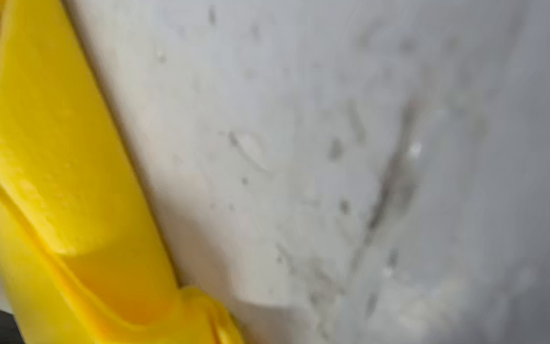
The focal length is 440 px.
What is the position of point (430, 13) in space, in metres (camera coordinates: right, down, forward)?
(0.012, -0.012, 0.040)

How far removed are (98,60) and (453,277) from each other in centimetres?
6.3

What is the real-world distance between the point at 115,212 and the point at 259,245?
0.028m

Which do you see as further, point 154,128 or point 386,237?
point 154,128

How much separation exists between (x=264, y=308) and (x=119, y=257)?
27mm

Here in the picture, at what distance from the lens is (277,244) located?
61 millimetres

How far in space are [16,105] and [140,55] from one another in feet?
0.073

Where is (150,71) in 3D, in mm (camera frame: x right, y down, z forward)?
(-19, -14, 67)

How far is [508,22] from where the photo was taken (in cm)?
3.7

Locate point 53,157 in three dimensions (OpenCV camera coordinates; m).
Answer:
(-0.037, -0.002, 0.071)

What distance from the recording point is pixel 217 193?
66 millimetres

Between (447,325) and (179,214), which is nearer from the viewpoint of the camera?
(447,325)

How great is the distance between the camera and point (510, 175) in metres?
0.039

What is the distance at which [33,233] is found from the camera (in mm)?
77

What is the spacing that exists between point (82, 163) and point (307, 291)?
43mm

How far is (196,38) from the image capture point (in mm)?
59

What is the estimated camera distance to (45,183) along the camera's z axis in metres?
0.071

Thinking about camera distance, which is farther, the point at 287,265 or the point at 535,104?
the point at 287,265

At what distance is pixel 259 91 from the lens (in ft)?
0.180

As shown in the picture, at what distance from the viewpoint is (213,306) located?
7.4cm

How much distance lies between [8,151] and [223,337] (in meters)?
0.046
